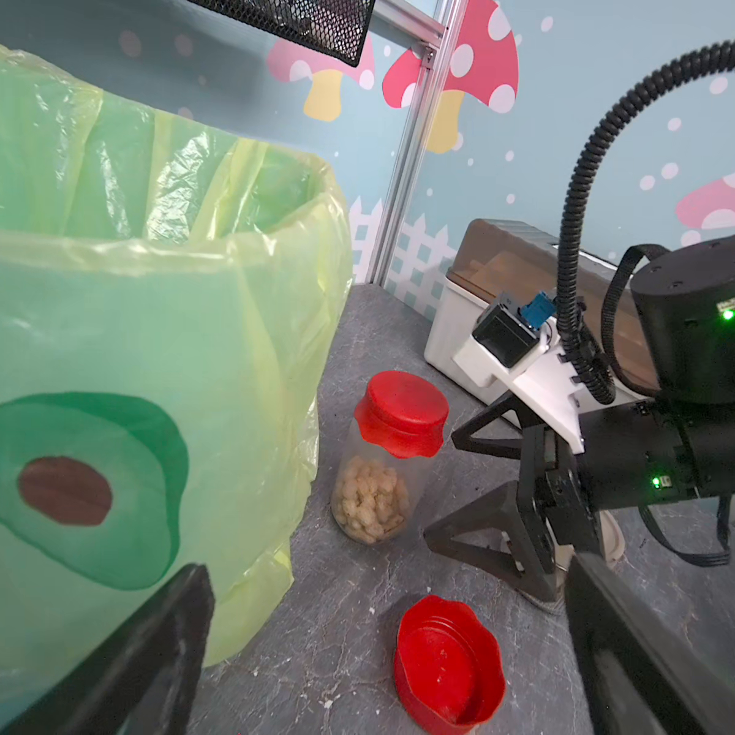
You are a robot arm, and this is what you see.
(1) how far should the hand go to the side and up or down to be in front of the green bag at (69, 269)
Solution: 54 millimetres left, then 69 millimetres up
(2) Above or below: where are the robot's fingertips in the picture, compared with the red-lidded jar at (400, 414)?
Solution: Below
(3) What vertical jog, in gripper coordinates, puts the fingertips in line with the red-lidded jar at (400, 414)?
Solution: 79 millimetres down
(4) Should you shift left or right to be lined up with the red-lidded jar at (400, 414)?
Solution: Right
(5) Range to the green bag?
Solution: Approx. 70 millimetres
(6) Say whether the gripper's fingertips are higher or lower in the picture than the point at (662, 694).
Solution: Higher
